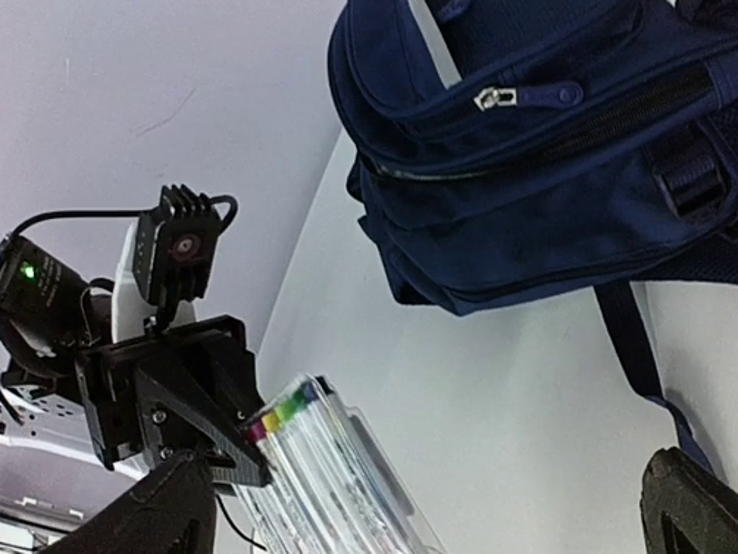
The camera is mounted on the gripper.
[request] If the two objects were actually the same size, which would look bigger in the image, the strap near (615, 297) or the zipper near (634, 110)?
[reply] the zipper
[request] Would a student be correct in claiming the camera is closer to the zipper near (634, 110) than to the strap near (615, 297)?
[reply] yes
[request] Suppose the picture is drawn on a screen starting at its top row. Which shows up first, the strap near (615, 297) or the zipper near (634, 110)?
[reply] the zipper
